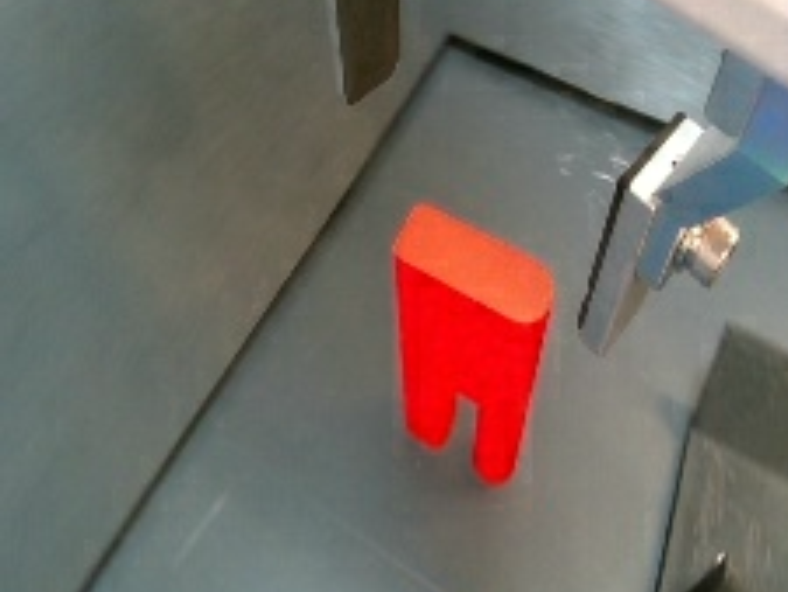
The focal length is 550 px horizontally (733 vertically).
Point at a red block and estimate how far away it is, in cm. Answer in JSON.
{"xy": [474, 310], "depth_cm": 17.5}
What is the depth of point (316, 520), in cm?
24.2
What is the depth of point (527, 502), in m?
0.25
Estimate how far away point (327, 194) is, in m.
0.31
